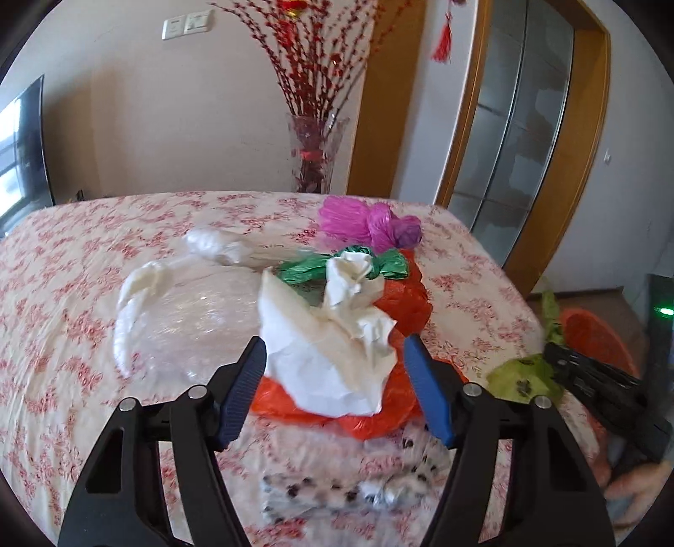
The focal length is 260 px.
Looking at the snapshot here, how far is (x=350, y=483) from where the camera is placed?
0.13 m

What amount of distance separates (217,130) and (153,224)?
546mm

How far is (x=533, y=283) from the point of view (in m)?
1.38

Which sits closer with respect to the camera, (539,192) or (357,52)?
(357,52)

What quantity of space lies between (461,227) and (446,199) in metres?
0.56

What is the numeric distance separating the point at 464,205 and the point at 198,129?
136.0 cm

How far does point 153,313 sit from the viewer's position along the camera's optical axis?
0.526 feet

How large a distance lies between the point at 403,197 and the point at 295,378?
2.997 feet

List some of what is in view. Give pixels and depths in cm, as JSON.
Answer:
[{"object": "white bag", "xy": [332, 349], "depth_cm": 14.2}, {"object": "pink bag", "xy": [366, 222], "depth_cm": 32.2}]

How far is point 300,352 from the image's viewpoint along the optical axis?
0.14 meters

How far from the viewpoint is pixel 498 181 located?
4.035ft

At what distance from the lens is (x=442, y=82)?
651mm

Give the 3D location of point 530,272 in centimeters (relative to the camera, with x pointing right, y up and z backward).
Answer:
(130.8, 0.5, -139.6)

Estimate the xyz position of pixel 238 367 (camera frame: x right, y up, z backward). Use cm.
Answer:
(-3.6, -3.4, -8.6)

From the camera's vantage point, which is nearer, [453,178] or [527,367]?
[527,367]

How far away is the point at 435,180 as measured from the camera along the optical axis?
899 mm

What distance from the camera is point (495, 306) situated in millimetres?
286

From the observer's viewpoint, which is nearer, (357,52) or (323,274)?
(323,274)
